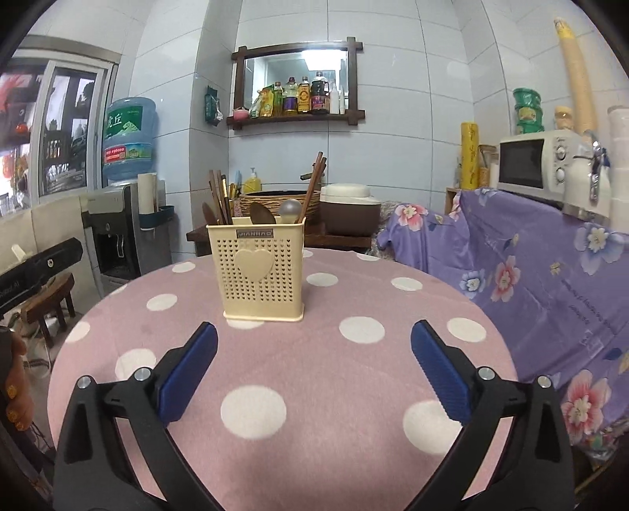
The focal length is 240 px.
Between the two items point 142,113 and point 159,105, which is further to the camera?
point 159,105

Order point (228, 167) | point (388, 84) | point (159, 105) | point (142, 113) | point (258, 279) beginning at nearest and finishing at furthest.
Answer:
point (258, 279)
point (142, 113)
point (159, 105)
point (388, 84)
point (228, 167)

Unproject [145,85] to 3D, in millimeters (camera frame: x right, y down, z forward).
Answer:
(-906, -909, 812)

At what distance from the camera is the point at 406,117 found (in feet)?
3.661

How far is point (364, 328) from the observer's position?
35.0 cm

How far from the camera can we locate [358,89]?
1097 mm

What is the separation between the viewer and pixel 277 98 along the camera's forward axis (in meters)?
1.094

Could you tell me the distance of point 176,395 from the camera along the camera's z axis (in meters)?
0.063

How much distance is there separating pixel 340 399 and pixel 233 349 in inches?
6.21

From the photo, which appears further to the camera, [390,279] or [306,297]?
[390,279]

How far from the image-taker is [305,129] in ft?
3.965

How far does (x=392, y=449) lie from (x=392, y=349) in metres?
0.155

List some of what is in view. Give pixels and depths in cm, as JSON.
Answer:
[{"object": "grey round-headed spoon", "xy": [290, 208], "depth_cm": 36.6}, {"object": "wooden spoon", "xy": [262, 214], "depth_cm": 35.3}]

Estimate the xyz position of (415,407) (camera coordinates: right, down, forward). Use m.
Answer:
(0.107, 0.162, 0.201)

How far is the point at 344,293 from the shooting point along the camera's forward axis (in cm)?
46.3

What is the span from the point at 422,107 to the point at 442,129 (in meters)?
0.170

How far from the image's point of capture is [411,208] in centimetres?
86.2

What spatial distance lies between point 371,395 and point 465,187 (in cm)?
115.1
